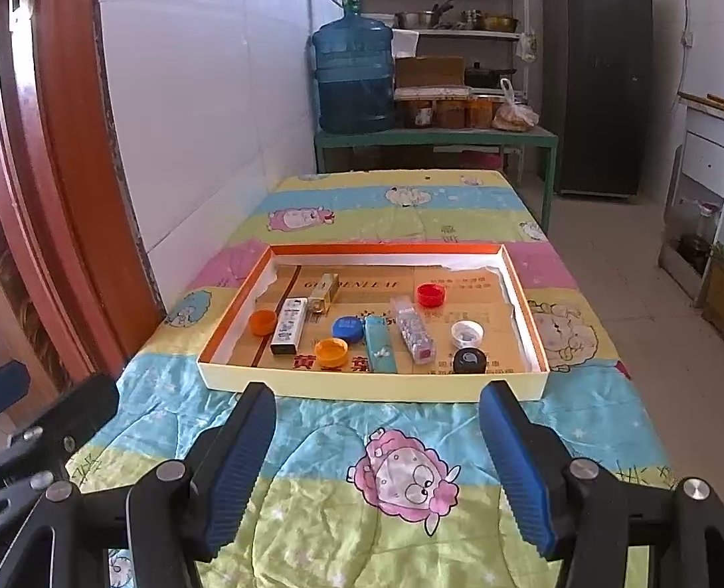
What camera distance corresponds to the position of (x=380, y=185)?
2.639ft

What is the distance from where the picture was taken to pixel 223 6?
542 mm

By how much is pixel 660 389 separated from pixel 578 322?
0.832 meters

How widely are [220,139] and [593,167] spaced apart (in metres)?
2.169

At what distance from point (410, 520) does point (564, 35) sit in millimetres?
2351

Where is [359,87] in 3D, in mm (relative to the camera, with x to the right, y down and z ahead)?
(-15, -675, 1219)

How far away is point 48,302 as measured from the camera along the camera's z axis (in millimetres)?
362

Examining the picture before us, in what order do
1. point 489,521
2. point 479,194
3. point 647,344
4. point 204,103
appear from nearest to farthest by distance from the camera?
point 489,521 → point 204,103 → point 479,194 → point 647,344

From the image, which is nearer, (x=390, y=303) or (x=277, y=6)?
(x=390, y=303)

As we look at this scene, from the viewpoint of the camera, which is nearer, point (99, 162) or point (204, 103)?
point (99, 162)

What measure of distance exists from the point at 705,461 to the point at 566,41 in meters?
2.044

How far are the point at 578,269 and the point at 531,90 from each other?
132.7 centimetres

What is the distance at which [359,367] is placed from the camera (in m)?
0.364

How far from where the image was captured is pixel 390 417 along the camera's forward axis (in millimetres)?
313

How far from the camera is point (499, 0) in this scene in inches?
76.79

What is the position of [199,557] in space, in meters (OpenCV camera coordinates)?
(-0.033, 0.052, 0.064)

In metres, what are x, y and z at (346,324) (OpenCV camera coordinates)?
(-0.015, 0.029, 0.397)

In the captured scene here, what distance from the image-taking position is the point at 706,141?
0.991 m

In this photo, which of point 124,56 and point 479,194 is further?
point 479,194

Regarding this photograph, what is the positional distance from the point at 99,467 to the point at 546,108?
8.377 feet

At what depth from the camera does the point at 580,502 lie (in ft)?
0.213

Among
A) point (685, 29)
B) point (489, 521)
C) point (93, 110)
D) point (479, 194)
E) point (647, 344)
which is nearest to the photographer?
point (489, 521)

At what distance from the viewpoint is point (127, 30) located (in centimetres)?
33.0
